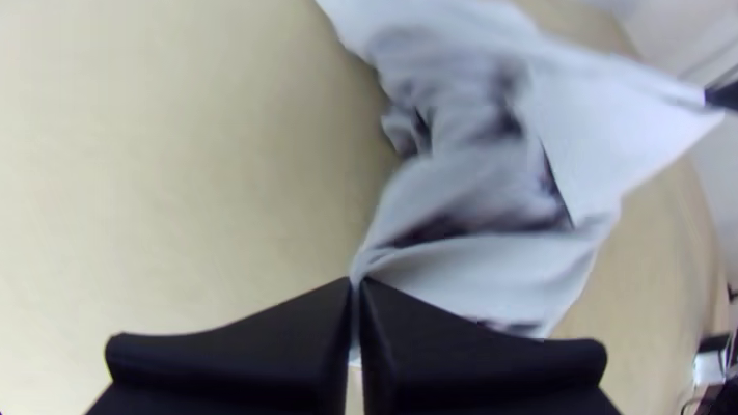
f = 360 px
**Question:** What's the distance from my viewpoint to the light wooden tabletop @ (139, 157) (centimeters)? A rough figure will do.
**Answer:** 18 cm.

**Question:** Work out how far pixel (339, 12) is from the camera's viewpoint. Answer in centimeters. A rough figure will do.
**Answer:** 26 cm.

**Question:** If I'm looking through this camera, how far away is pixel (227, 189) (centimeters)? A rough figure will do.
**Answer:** 20 cm.

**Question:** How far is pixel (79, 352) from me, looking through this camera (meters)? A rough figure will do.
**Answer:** 0.14 m.

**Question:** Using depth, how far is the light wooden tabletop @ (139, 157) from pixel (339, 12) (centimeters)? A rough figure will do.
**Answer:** 19 cm.

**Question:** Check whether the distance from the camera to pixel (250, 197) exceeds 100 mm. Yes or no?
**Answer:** Yes.

